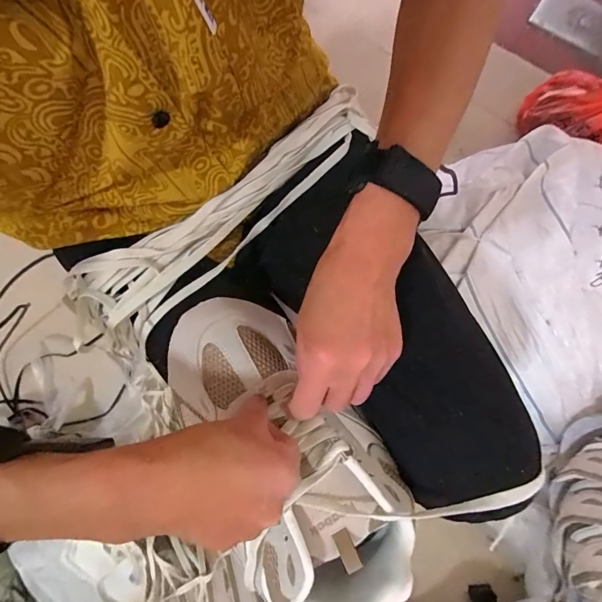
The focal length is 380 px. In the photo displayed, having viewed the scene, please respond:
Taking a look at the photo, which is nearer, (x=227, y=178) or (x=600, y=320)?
(x=227, y=178)

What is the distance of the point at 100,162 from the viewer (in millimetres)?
273

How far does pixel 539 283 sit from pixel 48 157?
64.5 centimetres

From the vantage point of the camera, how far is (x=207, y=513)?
0.656 ft

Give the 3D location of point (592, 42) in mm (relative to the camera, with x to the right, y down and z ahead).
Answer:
(569, -505, 738)

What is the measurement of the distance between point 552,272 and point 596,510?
33.6 cm

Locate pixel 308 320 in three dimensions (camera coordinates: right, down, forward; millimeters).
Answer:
(5, 13, 237)

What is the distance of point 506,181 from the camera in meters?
0.565

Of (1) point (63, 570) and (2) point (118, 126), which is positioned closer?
(2) point (118, 126)

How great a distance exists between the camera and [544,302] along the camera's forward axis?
58.8 centimetres

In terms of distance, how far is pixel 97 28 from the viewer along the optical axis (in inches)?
7.48

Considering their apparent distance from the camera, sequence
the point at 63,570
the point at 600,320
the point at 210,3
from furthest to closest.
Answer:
the point at 600,320
the point at 63,570
the point at 210,3

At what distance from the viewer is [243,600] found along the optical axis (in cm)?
46.9

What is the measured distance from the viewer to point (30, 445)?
19.6 centimetres

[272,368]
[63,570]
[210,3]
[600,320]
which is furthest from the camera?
[600,320]

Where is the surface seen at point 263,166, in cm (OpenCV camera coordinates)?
(-3.2, -11.4, 32.1)

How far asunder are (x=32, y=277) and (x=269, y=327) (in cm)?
65.2

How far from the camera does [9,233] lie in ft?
1.058

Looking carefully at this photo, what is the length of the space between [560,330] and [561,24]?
650 millimetres

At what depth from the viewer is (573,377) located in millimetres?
563

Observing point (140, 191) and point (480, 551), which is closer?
point (140, 191)

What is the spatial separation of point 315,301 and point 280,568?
0.179 metres

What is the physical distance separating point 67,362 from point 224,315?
20.27 inches
